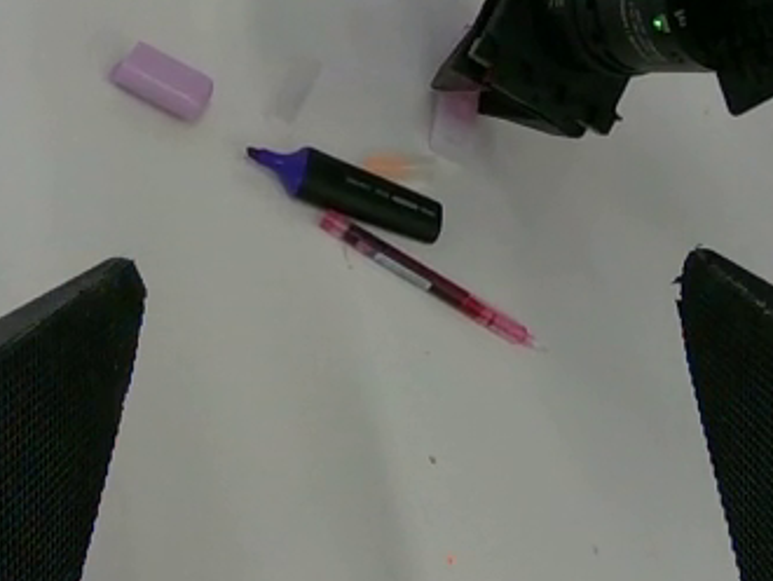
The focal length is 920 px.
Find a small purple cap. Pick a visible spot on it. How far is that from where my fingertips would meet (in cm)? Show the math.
Where the fingertips would meet: pixel (403, 275), depth ≈ 14.9 cm
Small purple cap: pixel (148, 73), depth ≈ 41.2 cm
Ahead = object depth − fingertip depth = 41.2 − 14.9 = 26.3 cm
Right of the fingertips ≈ -11.7 cm
Down from the fingertips ≈ -5.8 cm
Distance = √(ahead² + right² + down²) = √(26.3² + (-11.7)² + (-5.8)²) = 29.4 cm
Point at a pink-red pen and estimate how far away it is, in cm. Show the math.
Location: (387, 256)
Edges: (321, 217), (534, 344)
Span in the image = √((534 − 321)² + (344 − 217)²) = 248 px
Physical span ≈ 11.9 cm
Depth = focal length × physical span / span in the image = 920 × 11.9 / 248 = 44.1 cm
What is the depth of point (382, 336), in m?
0.41
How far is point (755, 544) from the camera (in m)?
0.12
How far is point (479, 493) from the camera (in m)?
0.38
